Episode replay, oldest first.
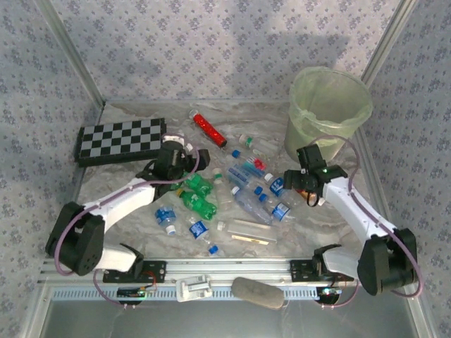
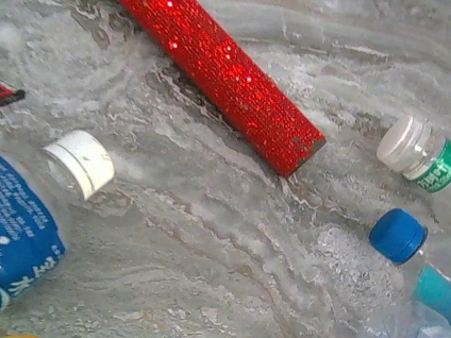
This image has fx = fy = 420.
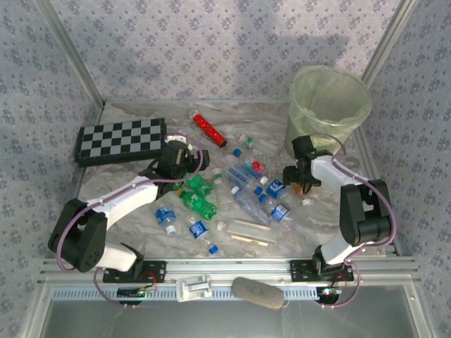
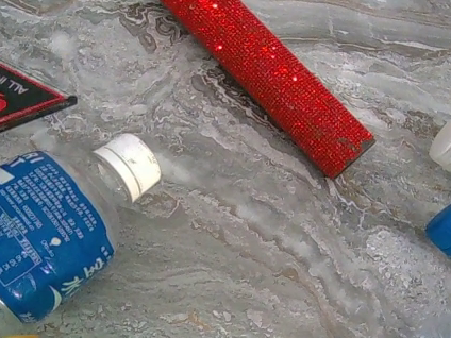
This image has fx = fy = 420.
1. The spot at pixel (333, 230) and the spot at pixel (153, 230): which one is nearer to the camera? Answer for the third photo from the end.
spot at pixel (153, 230)
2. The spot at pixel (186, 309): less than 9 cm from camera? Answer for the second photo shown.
No.
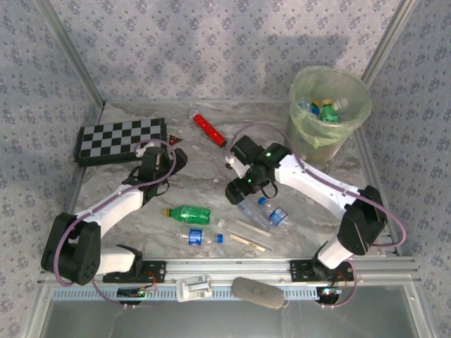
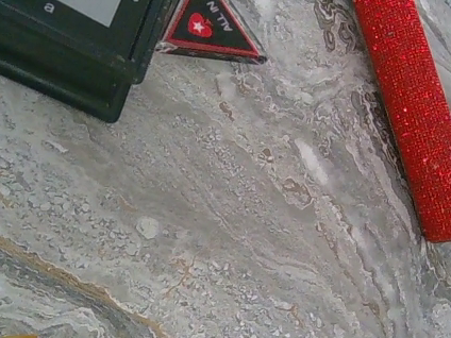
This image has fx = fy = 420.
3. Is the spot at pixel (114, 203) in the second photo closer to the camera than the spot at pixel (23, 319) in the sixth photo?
No.
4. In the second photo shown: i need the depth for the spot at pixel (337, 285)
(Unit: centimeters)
26.0
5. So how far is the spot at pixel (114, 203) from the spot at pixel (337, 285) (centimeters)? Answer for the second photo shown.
14.7
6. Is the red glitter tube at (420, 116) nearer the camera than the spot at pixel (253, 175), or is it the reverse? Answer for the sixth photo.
spot at pixel (253, 175)
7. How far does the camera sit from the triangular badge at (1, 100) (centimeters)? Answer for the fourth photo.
24.6
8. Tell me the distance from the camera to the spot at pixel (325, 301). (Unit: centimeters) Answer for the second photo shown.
25.2
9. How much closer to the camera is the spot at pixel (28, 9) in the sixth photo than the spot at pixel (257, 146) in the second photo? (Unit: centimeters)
12.3
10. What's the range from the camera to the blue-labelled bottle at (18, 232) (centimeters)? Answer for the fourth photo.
15.7
